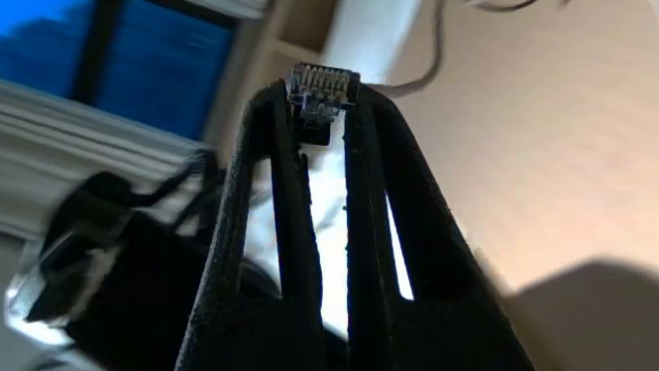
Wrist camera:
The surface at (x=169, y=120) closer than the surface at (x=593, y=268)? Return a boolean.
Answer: false
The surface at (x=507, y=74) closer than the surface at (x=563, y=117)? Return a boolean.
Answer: false
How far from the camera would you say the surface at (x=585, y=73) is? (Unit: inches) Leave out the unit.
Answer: 27
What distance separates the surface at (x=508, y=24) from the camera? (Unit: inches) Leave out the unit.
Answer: 35
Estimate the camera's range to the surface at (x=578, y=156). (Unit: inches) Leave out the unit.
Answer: 26
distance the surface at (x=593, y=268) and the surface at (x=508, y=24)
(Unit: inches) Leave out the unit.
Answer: 16
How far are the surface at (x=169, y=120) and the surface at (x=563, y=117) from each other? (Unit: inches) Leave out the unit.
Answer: 85
